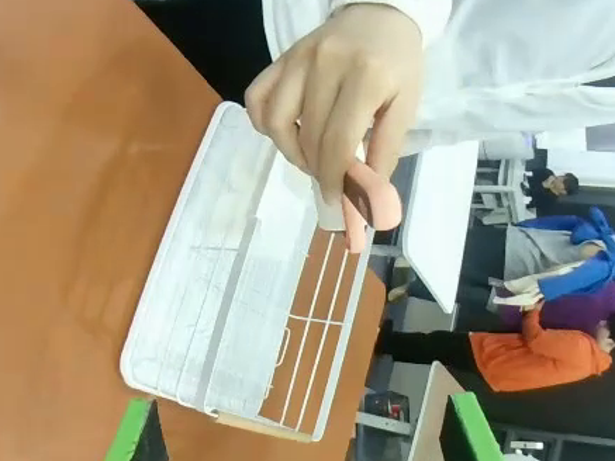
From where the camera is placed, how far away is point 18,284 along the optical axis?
1.510 ft

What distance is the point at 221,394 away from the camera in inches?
29.16

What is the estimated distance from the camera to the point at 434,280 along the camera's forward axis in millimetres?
1505

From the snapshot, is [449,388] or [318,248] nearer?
[318,248]

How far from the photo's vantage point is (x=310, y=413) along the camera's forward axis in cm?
98.4

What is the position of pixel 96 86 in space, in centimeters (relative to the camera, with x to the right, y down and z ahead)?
(-23.9, -16.8, 53.6)

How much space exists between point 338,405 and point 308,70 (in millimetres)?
914

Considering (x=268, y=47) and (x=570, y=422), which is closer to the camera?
(x=268, y=47)

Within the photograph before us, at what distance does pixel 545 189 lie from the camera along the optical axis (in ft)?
14.61

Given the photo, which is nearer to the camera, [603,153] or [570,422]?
[570,422]

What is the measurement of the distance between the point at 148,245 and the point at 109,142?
5.45 inches

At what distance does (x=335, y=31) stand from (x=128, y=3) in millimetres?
365

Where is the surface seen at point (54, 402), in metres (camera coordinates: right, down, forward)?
(-0.279, 0.186, 0.492)

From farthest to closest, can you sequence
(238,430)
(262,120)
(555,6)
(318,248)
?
(318,248)
(238,430)
(555,6)
(262,120)

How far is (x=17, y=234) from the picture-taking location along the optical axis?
45.9 cm

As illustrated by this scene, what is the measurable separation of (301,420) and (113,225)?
58.7 cm

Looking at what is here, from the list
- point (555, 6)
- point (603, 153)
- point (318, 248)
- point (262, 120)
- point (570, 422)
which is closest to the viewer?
point (262, 120)

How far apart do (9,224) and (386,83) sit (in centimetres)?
38.1

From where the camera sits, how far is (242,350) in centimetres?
78.3

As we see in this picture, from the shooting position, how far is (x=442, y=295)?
5.188 ft

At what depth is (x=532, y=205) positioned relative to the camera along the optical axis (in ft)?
15.42

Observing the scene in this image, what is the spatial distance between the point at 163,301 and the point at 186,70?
0.31 m

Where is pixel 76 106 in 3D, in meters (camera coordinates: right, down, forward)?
(-0.252, -0.141, 0.513)
